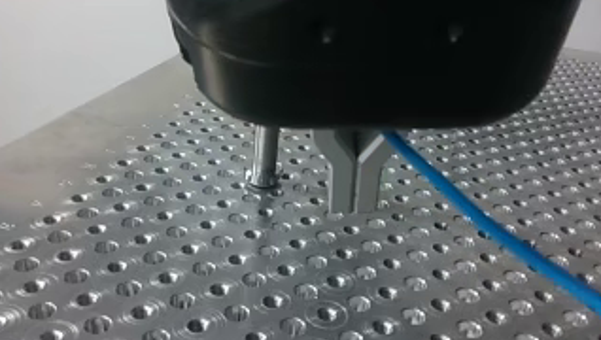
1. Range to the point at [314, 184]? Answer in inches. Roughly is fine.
That's 12 inches.
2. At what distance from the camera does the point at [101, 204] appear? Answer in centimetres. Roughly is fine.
That's 26 centimetres.
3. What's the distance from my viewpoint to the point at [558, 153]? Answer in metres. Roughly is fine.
0.37 metres, roughly.
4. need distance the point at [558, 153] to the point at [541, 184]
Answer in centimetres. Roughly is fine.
Somewhere around 6 centimetres.
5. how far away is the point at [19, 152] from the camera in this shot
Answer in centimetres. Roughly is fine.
I'd estimate 29 centimetres.
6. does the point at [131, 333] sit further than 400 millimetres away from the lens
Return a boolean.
false
